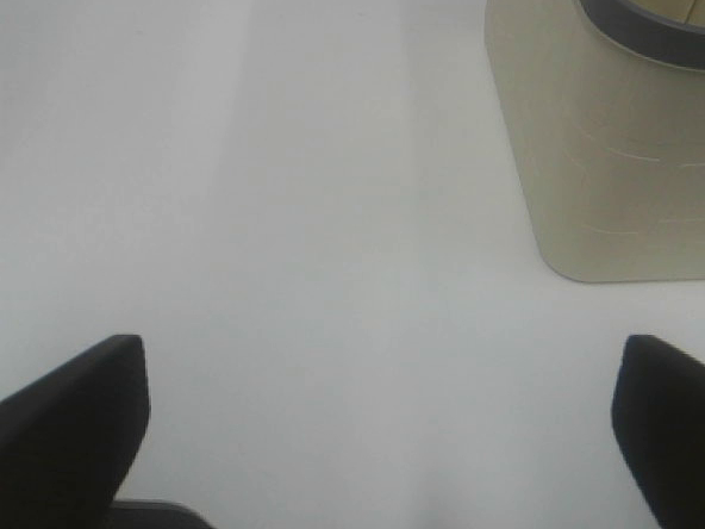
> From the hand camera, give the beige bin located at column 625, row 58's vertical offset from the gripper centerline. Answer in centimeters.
4.5 centimeters up
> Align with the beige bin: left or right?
right
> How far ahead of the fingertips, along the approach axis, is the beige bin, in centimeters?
17.3 centimeters
